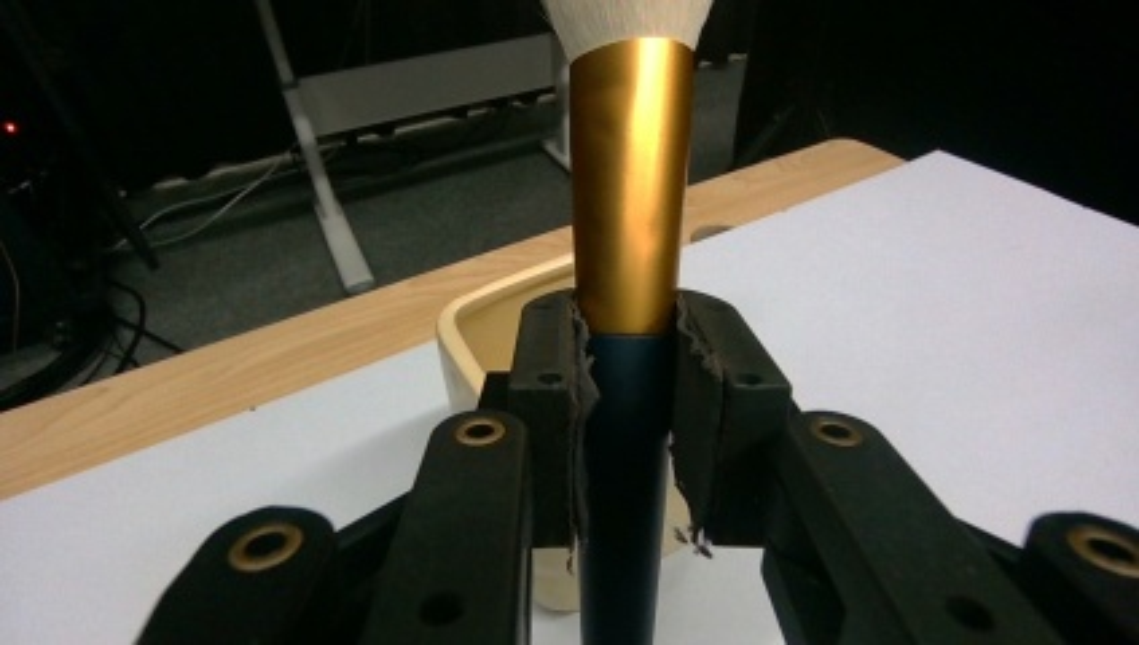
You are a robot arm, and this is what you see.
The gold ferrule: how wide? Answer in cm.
1.7 centimetres
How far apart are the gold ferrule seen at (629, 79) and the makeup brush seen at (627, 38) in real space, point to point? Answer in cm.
0.7 centimetres
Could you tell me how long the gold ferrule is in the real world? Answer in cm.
4.3 centimetres
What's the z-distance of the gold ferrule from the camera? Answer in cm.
8.2 centimetres
